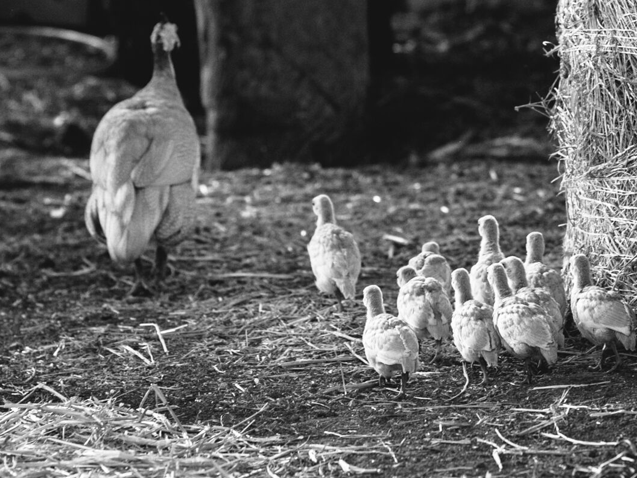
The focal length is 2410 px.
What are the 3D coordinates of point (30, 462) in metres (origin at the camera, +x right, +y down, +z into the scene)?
(-1.01, 0.78, 8.44)

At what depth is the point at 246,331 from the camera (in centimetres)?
1166

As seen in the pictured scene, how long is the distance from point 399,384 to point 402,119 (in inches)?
400

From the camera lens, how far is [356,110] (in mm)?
18865

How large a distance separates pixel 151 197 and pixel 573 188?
3.11m

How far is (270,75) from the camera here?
18.2 meters

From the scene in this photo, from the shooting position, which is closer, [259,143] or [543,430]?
[543,430]

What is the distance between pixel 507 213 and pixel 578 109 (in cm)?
481

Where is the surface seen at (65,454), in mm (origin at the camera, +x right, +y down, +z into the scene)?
(-904, 768, 8605)

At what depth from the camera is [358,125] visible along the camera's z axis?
1898 centimetres

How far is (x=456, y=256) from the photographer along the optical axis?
44.4 ft

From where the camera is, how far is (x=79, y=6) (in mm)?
32668

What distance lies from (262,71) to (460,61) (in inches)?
209

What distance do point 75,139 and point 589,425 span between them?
12875mm

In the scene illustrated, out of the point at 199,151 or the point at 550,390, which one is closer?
the point at 550,390

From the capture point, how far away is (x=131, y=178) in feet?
42.3

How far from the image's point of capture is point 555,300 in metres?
10.1

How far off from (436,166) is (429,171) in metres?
0.26

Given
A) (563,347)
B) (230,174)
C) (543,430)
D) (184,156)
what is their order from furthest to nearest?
(230,174) > (184,156) > (563,347) > (543,430)

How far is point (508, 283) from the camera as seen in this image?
9990 mm

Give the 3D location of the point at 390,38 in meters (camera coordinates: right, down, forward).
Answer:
(0.69, -1.93, 23.20)

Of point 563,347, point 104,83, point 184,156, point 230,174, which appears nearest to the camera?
point 563,347

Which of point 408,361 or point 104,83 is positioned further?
point 104,83
